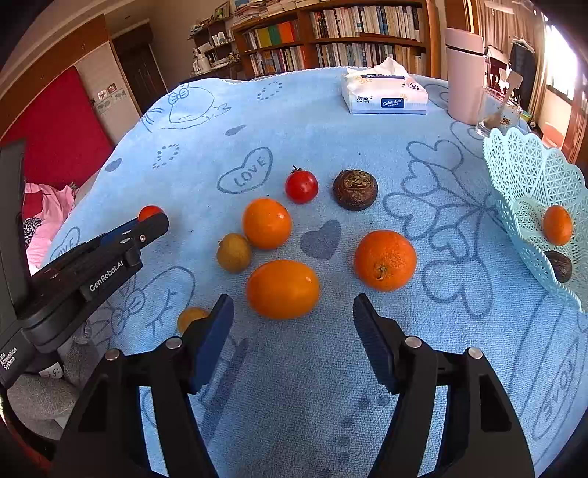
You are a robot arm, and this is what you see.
Would the robot find the wrinkled dark fruit at pixel (355,189) narrow enough for its fingers, which open to 0.6 inches? Reply YES or NO.
=> NO
In this gripper camera view, is the small tan fruit at pixel (233,253) too wide to fit between fingers that open to 2 inches? Reply YES or NO.
=> NO
Along the horizontal axis of the image, is the wrinkled dark fruit at pixel (355,189) left or right of the small tan fruit at pixel (233,253)?
=> right
The wrinkled dark fruit at pixel (355,189) stays where it is. Does the oval orange at pixel (282,289) need to move up or down in the image to get there?
=> up
Which 3D move takes the oval orange at pixel (282,289) to the small tan fruit at pixel (233,253), stated as camera left/right, up/down and forward/back distances? Give it in inches. Count right and down and forward as positive.
=> (-1.4, -0.7, 1.3)
